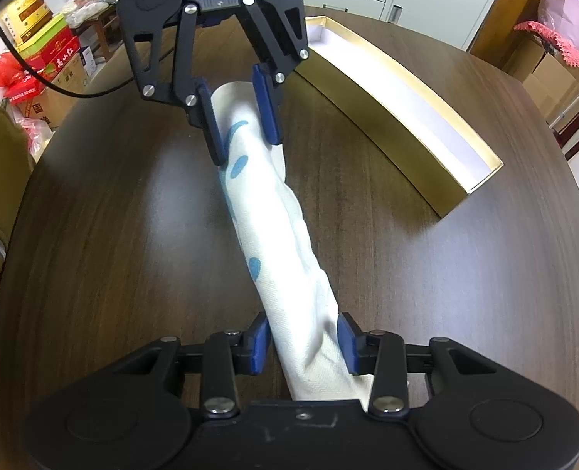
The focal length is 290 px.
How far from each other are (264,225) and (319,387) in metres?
0.090

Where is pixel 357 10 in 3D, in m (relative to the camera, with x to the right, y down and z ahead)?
(0.282, -1.029, 0.991)

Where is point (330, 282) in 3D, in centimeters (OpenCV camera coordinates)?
(3.3, 3.8, 22.8)

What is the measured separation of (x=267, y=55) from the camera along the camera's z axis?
0.188m

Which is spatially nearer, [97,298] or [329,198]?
[97,298]

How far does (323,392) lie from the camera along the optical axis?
0.432 feet

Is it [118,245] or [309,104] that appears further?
[309,104]

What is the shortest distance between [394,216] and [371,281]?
72mm

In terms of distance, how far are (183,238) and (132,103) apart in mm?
212

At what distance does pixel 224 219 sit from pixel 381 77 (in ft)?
0.892

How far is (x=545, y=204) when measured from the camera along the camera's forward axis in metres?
0.311

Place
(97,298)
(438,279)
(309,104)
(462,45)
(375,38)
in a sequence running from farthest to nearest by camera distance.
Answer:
(462,45)
(375,38)
(309,104)
(438,279)
(97,298)

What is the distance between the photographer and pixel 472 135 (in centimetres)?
26.5

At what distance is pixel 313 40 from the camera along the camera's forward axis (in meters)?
0.356

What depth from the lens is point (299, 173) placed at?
27.1 cm

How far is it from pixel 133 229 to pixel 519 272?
40.4 cm

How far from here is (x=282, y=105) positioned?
0.312m

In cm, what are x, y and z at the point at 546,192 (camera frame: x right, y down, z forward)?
(41.0, -7.9, 32.4)

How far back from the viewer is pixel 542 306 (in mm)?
238

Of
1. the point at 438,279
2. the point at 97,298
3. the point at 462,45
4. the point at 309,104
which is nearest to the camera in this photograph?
the point at 97,298

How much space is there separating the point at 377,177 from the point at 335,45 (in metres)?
0.238

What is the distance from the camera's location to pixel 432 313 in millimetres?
224
